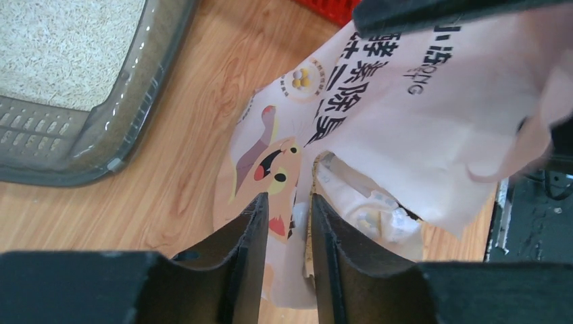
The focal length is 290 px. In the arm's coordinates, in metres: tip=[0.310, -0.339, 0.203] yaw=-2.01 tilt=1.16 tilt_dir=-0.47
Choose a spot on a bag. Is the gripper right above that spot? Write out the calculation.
Bag: pixel (414, 102)
Spot straight below the gripper: (276, 224)
Offset right in the picture ≈ 0.052 m
Offset up in the picture ≈ 0.038 m
Picture right, in the arm's axes = (cos(yaw), sin(yaw)) = (cos(-2.01), sin(-2.01)) = (-0.425, -0.905)
Picture up, in the arm's axes = (-sin(yaw), cos(yaw)) = (0.905, -0.425)
Move = offset right × picture right + offset up × picture up = 0.052 × (-0.425, -0.905) + 0.038 × (0.905, -0.425) = (0.012, -0.063) m
New position = tip + move = (0.310, -0.339) + (0.012, -0.063) = (0.322, -0.402) m
Length of the move = √(0.012² + (-0.063)²) = 0.064 m
Lined up (within 0.02 m)? 0.064 ≥ 0.02, so no
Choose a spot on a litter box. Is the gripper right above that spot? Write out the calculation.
Litter box: pixel (74, 121)
Spot straight below the gripper: (276, 224)
Offset right in the picture ≈ -0.188 m
Offset up in the picture ≈ 0.083 m
Picture right, in the arm's axes = (cos(yaw), sin(yaw)) = (cos(-2.01), sin(-2.01)) = (-0.425, -0.905)
Picture up, in the arm's axes = (-sin(yaw), cos(yaw)) = (0.905, -0.425)
Move = offset right × picture right + offset up × picture up = -0.188 × (-0.425, -0.905) + 0.083 × (0.905, -0.425) = (0.155, 0.135) m
New position = tip + move = (0.310, -0.339) + (0.155, 0.135) = (0.465, -0.204) m
Length of the move = √(0.155² + 0.135²) = 0.206 m
Lined up (within 0.02 m)? 0.206 ≥ 0.02, so no
